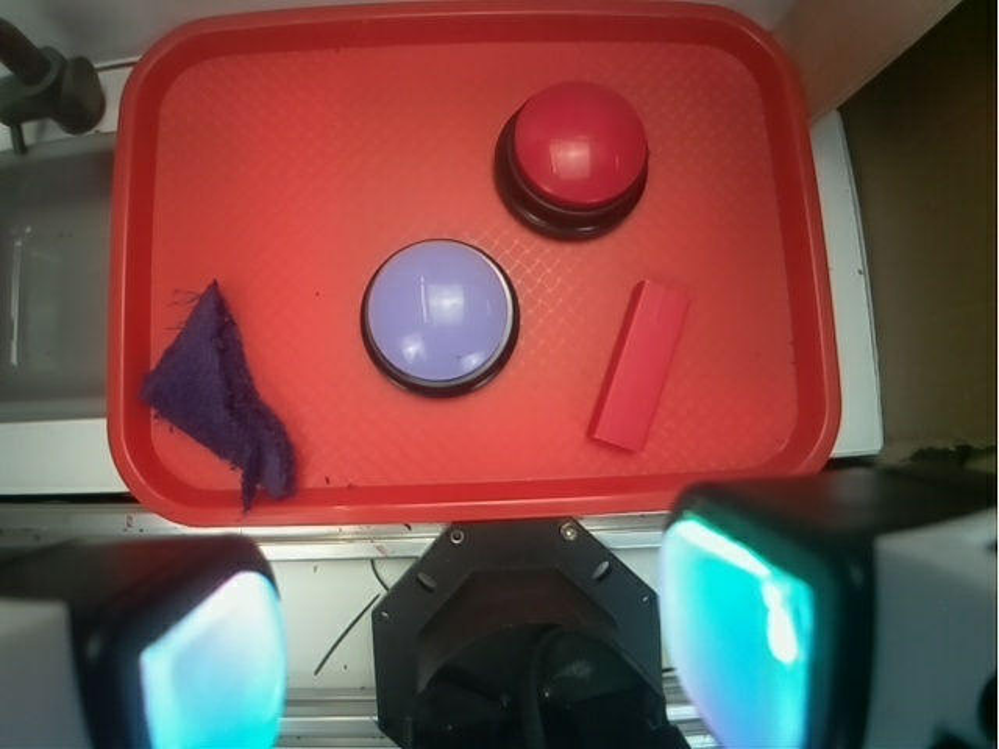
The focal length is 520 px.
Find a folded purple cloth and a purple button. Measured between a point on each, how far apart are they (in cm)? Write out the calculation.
Folded purple cloth: at (219, 398), depth ≈ 26.3 cm
Purple button: at (439, 312), depth ≈ 25.9 cm
Gap in the image plane ≈ 12.2 cm
Depth gap = 26.3 - 25.9 = 0.4 cm
Total distance = √(gap in the image plane² + depth gap²) = √(12.2² + 0.4²) = 12.2 cm
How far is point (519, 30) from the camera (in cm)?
30.4
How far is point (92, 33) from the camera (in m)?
0.295
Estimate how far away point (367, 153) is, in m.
0.299
